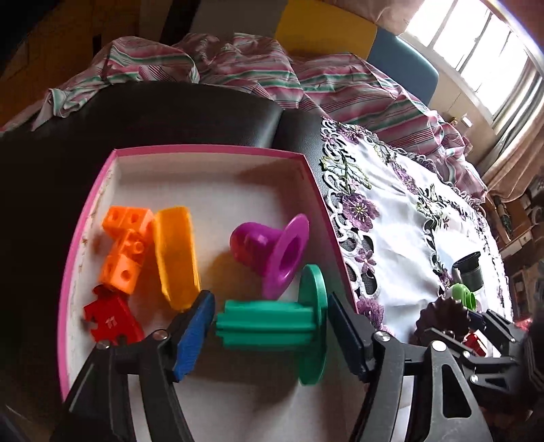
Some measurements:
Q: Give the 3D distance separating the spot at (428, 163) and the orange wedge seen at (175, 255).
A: 580 millimeters.
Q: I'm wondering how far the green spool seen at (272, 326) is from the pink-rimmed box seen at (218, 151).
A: 148 millimeters.
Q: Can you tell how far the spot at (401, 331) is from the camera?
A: 157 millimeters.
